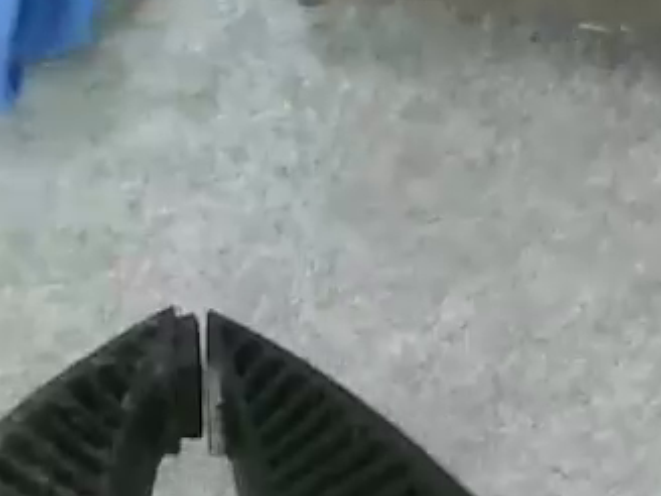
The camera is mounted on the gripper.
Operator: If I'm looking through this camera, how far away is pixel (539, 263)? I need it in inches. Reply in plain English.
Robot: I'd say 8.8 inches.
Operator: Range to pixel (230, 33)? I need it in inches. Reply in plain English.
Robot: It's roughly 7.5 inches from the lens.
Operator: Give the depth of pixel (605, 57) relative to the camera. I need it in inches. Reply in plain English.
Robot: I'd estimate 8.4 inches.
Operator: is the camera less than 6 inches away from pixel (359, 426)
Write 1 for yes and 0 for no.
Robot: 1
